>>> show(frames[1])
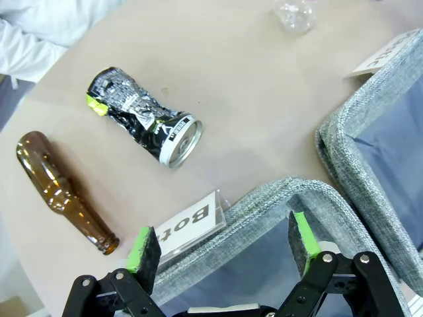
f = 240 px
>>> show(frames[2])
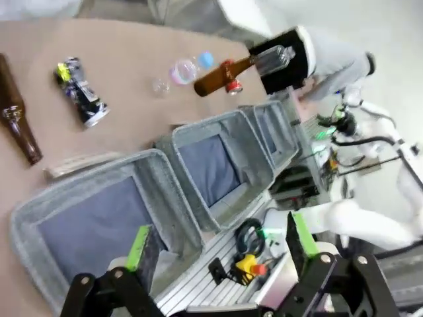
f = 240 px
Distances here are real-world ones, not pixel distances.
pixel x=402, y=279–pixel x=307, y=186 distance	212.5cm
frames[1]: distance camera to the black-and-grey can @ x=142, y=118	21.8cm
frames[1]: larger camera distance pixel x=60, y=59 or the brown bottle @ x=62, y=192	Pixel x=60, y=59
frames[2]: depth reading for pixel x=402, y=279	214.7cm
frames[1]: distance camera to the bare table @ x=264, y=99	25.1cm
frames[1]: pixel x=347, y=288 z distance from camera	8.2cm
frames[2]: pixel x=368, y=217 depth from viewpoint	68.7cm
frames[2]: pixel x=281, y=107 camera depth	93.5cm
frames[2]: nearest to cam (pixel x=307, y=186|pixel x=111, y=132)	Pixel x=111, y=132
